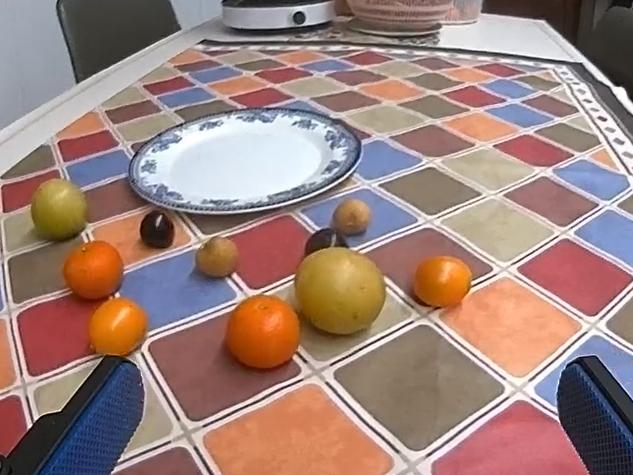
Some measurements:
Query: I need the tangerine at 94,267 at the small orange at 262,331. Do I move it left or right in the picture?
Result: right
Query: In the camera view, which way is the big yellow-green fruit at 340,286 from the tangerine: left or right?
Result: right
Query: Considering only width, is the big yellow-green fruit at 340,286 narrow enough to pass between fingers opened to 3cm? Write 1 for yes and 0 for no.
Result: 0
